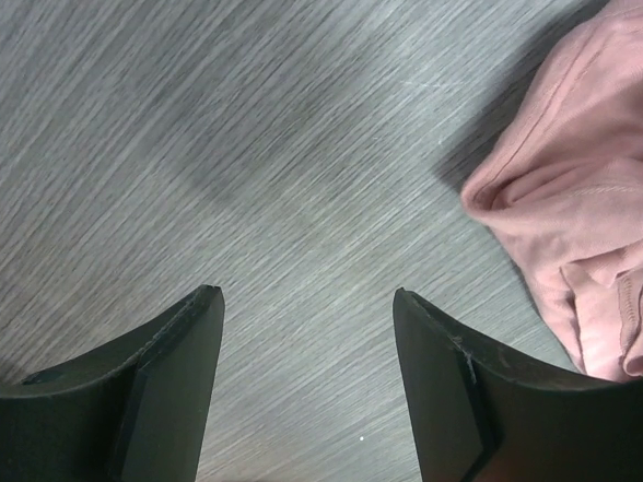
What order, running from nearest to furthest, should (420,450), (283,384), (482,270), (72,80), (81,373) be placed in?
(81,373), (420,450), (72,80), (482,270), (283,384)

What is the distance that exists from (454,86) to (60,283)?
0.620 ft

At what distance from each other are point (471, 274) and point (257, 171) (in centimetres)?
10.9

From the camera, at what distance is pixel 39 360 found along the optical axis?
220mm

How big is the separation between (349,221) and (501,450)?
125 mm

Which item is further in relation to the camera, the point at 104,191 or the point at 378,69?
the point at 104,191

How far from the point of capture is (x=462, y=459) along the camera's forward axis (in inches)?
3.26

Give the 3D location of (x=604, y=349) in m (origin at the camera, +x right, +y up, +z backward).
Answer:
(0.142, -0.054, -0.215)

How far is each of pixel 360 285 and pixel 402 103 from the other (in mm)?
85

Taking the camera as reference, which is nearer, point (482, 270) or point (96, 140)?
point (96, 140)

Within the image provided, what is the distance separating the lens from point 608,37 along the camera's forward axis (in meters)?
0.140

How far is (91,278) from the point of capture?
7.66 inches

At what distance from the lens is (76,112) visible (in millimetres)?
156

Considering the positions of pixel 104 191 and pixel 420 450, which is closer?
pixel 420 450

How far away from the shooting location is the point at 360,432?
26.0cm

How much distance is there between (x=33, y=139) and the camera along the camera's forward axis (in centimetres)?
16.0

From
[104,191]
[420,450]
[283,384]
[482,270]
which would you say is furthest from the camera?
[283,384]

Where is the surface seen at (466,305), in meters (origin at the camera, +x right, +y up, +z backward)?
(0.071, -0.032, -0.211)

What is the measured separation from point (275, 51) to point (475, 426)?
0.129 meters

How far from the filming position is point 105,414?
0.214ft

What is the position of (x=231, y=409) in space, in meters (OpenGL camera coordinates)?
(-0.052, -0.097, -0.245)

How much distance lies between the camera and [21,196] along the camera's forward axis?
17.2 centimetres
